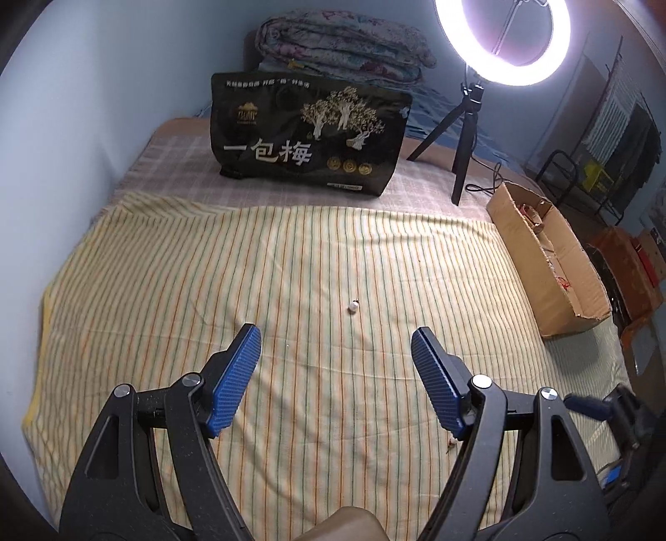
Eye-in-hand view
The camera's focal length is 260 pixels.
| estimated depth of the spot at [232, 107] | 24.7 cm |
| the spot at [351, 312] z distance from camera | 22.8 cm |
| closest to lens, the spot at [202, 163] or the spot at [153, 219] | the spot at [153, 219] |
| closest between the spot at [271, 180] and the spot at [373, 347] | the spot at [373, 347] |
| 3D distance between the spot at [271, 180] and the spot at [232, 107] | 11.3 cm |
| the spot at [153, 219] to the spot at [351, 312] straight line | 24.5 cm |
